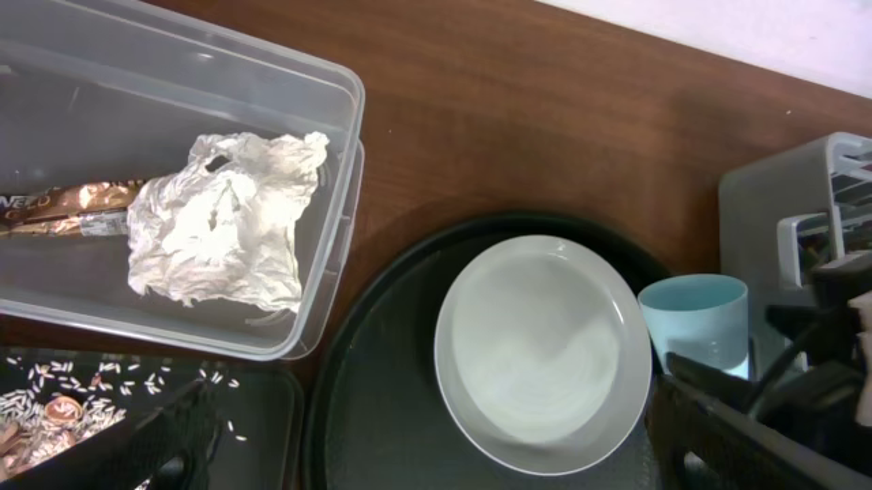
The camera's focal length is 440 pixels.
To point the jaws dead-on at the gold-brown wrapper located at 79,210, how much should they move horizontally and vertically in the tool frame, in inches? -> Left 9.5 in and down 1.4 in.
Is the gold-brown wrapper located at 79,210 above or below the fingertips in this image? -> Above.
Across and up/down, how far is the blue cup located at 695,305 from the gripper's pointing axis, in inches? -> Right 8.4 in and down 5.1 in.
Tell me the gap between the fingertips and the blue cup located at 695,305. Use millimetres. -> 341 mm.
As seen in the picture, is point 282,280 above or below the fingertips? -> Above.
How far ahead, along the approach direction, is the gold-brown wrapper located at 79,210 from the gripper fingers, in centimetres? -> 20.5 cm.
